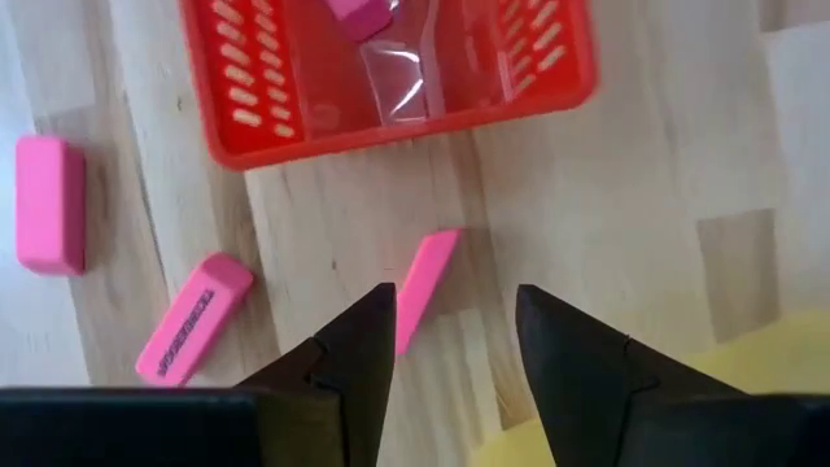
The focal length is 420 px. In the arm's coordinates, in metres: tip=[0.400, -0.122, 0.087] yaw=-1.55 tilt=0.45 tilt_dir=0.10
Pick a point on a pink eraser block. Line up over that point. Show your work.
Pink eraser block: pixel (422, 288)
Spot straight below the gripper: (449, 299)
Gap right in the picture ≈ -0.011 m
Gap up in the picture ≈ 0.005 m
Picture right, in the arm's axes = (cos(yaw), sin(yaw)) = (cos(-1.55), sin(-1.55)) = (0.021, -1.000)
Picture up, in the arm's axes = (-sin(yaw), cos(yaw)) = (1.000, 0.021)
Move = gap right × picture right + gap up × picture up = -0.011 × (0.021, -1.000) + 0.005 × (1.000, 0.021) = (0.005, 0.011) m
Target = tip + move = (0.400, -0.122) + (0.005, 0.011) = (0.405, -0.111) m
Length of the move = √(0.005² + 0.011²) = 0.012 m
Lined up to begin with (within 0.02 m)? 0.012 < 0.02, so yes
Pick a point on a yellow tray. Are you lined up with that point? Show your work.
Yellow tray: pixel (772, 358)
Spot straight below the gripper: (449, 299)
Gap right in the picture ≈ 0.134 m
Gap up in the picture ≈ -0.025 m
Picture right, in the arm's axes = (cos(yaw), sin(yaw)) = (cos(-1.55), sin(-1.55)) = (0.021, -1.000)
Picture up, in the arm's axes = (-sin(yaw), cos(yaw)) = (1.000, 0.021)
Move = gap right × picture right + gap up × picture up = 0.134 × (0.021, -1.000) + (-0.025) × (1.000, 0.021) = (-0.022, -0.135) m
Target = tip + move = (0.400, -0.122) + (-0.022, -0.135) = (0.378, -0.257) m
Length of the move = √((-0.022)² + (-0.135)²) = 0.137 m
Lined up (within 0.02 m)? 0.137 ≥ 0.02, so no
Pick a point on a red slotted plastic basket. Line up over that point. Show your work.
Red slotted plastic basket: pixel (391, 91)
Spot straight below the gripper: (449, 299)
Gap right in the picture ≈ -0.023 m
Gap up in the picture ≈ 0.086 m
Picture right, in the arm's axes = (cos(yaw), sin(yaw)) = (cos(-1.55), sin(-1.55)) = (0.021, -1.000)
Picture up, in the arm's axes = (-sin(yaw), cos(yaw)) = (1.000, 0.021)
Move = gap right × picture right + gap up × picture up = -0.023 × (0.021, -1.000) + 0.086 × (1.000, 0.021) = (0.086, 0.025) m
Target = tip + move = (0.400, -0.122) + (0.086, 0.025) = (0.486, -0.097) m
Length of the move = √(0.086² + 0.025²) = 0.090 m
Lined up to begin with (within 0.02 m)? 0.090 ≥ 0.02, so no
